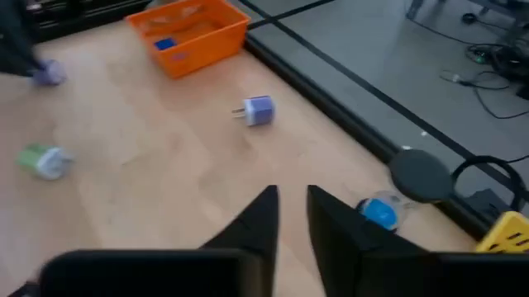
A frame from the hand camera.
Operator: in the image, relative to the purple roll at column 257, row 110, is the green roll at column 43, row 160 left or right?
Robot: left
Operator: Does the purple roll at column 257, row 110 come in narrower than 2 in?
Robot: Yes
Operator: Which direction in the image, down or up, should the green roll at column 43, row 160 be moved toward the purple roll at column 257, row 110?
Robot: up
